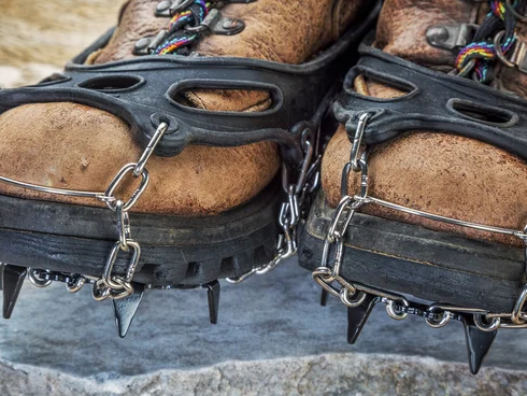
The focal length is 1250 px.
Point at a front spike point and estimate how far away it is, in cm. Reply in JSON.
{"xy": [476, 344], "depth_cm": 40.9}
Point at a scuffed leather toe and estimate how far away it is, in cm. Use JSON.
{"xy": [104, 153], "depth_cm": 40.7}
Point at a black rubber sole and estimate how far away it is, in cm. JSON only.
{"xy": [100, 235], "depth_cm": 40.4}
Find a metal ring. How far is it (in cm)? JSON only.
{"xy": [523, 299], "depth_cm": 38.6}
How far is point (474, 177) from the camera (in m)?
0.394
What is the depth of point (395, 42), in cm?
45.9
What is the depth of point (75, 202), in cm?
40.5
